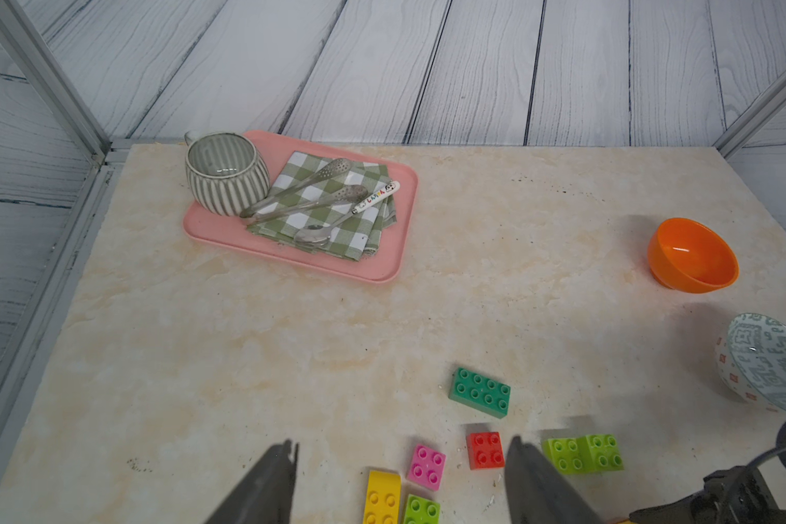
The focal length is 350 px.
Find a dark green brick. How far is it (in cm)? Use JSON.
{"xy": [479, 390], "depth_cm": 38.7}
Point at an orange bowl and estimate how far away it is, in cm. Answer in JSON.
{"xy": [692, 255], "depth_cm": 50.8}
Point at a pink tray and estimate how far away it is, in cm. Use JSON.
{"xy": [226, 236], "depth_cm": 46.4}
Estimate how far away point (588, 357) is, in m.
0.439
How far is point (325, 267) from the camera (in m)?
0.458
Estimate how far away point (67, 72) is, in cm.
46.8
